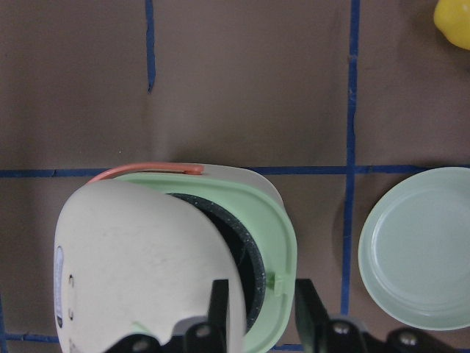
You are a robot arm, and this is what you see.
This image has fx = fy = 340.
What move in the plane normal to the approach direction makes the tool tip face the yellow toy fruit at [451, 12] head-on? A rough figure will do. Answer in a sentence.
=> Along its own axes, the gripper should go toward the yellow toy fruit at [451, 12] by 212mm right and 206mm up.
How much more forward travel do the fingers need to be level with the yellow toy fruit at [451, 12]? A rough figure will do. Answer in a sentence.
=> The along-axis distance from the fingertips to the yellow toy fruit at [451, 12] works out to 220mm.
